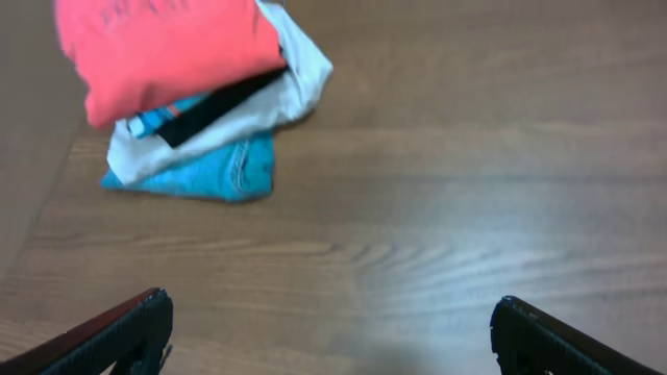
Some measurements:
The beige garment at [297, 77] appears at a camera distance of 0.448 m.
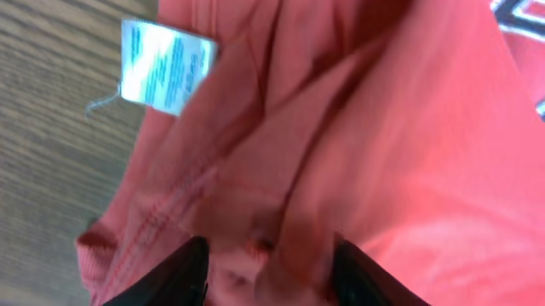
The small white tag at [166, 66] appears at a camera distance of 0.111 m.
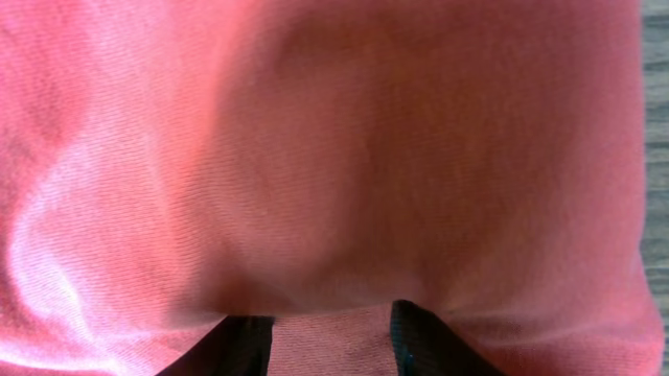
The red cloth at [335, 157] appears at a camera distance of 0.077 m.
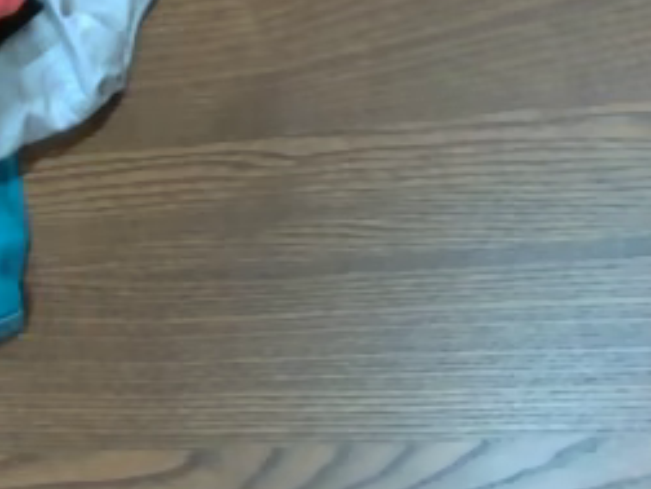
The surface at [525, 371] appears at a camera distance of 0.390 m.
